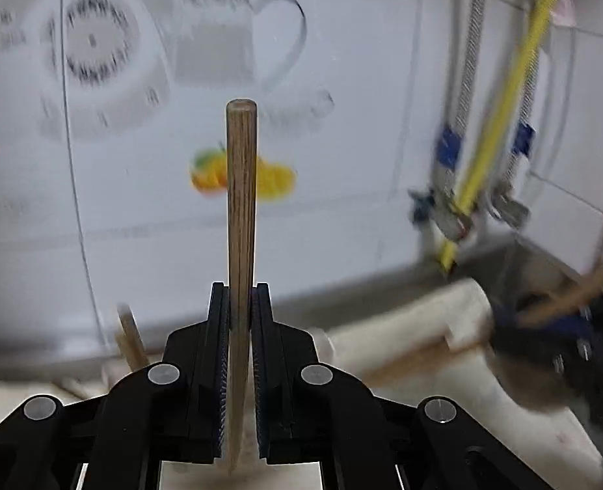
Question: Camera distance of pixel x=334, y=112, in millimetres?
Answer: approx. 361 millimetres

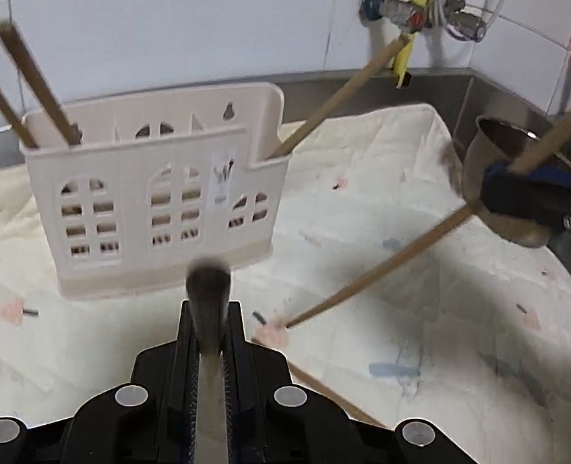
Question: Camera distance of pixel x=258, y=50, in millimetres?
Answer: approx. 404 millimetres

